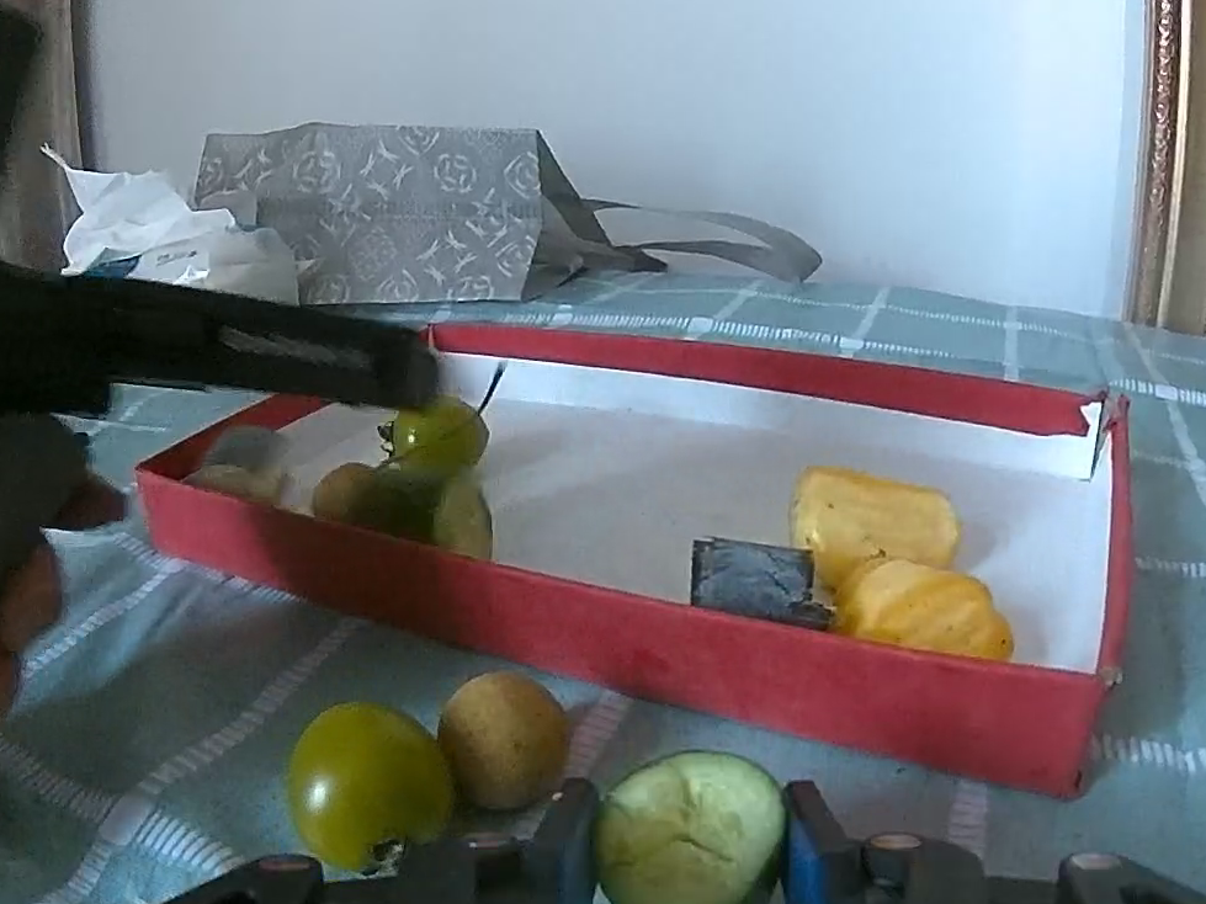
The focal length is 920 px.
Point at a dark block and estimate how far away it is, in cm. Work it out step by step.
Pixel: (754, 573)
Edge pixels: (692, 568), (816, 591)
Size in pixels = sqrt((816 - 692)**2 + (591 - 568)**2) = 126 px
Actual size ~ 3.0 cm
Depth = focal length * actual size / size in pixels = 920 * 3.0 / 126 = 21.9 cm
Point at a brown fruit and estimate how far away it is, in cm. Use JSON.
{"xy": [505, 738], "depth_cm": 19.3}
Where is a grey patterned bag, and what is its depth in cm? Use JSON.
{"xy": [382, 208], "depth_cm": 57.8}
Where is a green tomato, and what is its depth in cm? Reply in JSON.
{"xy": [366, 782], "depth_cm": 17.2}
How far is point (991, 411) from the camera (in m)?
0.350
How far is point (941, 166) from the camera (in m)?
0.742
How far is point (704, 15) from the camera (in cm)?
73.5
